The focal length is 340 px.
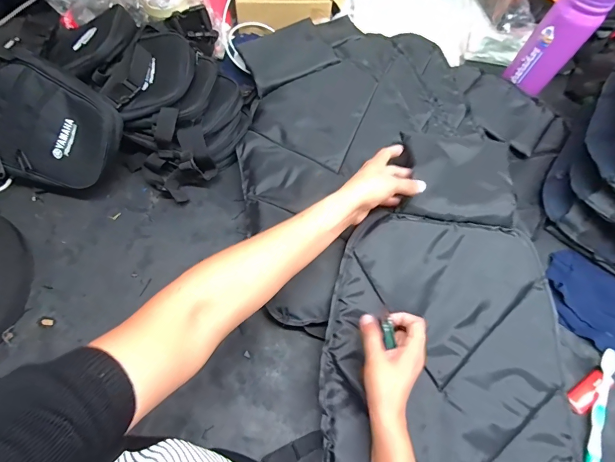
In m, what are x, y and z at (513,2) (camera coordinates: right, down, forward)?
(0.397, -0.442, 0.712)

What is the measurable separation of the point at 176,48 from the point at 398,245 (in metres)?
0.476

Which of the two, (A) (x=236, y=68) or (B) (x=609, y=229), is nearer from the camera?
(B) (x=609, y=229)

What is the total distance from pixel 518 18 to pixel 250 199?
24.31 inches

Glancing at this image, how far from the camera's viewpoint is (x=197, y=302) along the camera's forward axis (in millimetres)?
300

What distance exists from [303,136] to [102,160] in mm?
315

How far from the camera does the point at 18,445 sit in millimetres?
159

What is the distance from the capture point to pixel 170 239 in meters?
0.533

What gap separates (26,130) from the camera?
49.8 cm

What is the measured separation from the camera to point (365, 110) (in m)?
0.582

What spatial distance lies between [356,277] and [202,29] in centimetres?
59.9

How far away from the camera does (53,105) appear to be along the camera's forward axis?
50.6 cm

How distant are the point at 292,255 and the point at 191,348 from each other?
0.440ft

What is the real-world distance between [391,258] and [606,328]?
328 millimetres

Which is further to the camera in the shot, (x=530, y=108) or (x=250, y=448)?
(x=530, y=108)

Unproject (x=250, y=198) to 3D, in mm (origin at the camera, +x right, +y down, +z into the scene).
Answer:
(-95, -51, 548)

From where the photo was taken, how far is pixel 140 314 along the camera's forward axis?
0.280 metres

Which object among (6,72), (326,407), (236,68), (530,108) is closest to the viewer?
(326,407)

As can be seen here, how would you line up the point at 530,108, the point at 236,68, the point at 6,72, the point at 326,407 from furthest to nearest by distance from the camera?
the point at 236,68 → the point at 530,108 → the point at 6,72 → the point at 326,407

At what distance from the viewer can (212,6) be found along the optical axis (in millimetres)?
723

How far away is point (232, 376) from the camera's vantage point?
43.9 centimetres

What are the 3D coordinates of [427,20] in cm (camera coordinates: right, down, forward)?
(26.7, -47.0, 81.0)

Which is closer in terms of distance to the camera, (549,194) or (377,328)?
(377,328)
